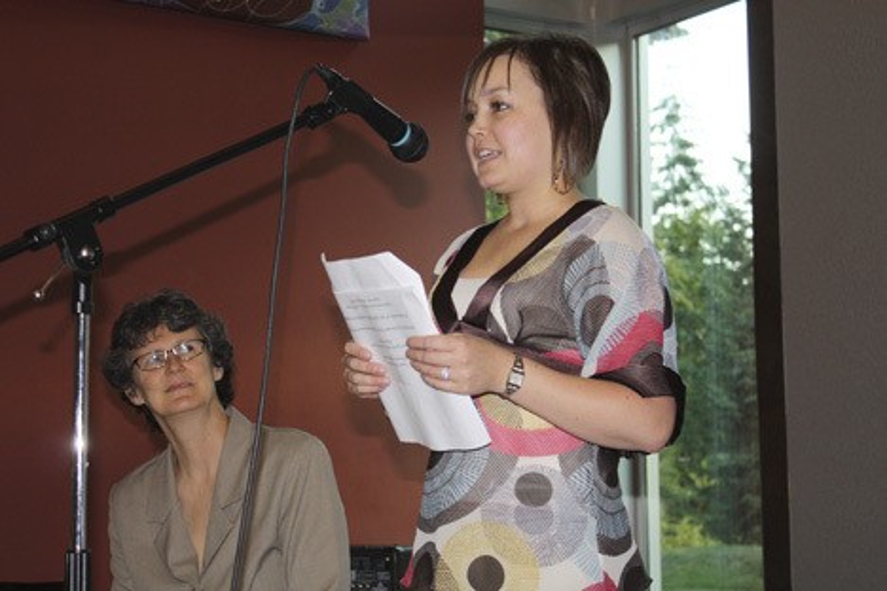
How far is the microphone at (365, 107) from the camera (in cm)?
197.9
